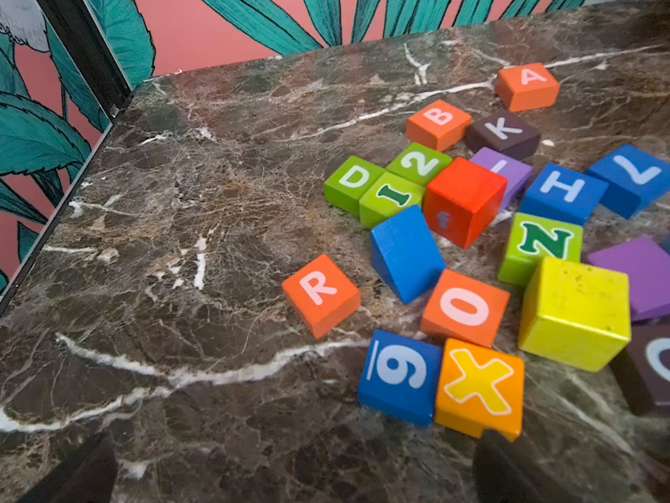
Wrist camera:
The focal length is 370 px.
Query: From this photo, how wide is the blue block at [405, 362]? Answer in a sentence.
Result: I'd say 29 mm.
Query: the orange cube at [321, 294] how wide
Tell me briefly.
Result: Approximately 30 mm.
Query: the blue block at [405, 362] vs the orange cube at [321, 294], which is further away
Answer in a sentence.
Result: It would be the orange cube.
